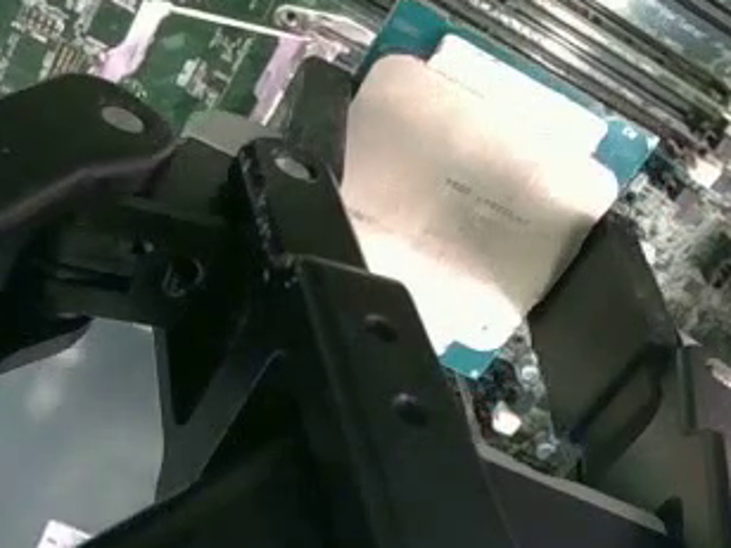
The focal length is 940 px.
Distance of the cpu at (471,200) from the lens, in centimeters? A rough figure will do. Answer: I'd say 14 cm.
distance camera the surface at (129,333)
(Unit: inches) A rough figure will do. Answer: Roughly 13 in from the viewpoint.
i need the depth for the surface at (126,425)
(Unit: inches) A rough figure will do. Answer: 12 in, roughly.
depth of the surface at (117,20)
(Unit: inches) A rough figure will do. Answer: 11 in.
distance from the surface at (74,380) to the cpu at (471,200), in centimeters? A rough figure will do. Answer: ~20 cm
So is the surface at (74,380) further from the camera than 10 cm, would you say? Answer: Yes.
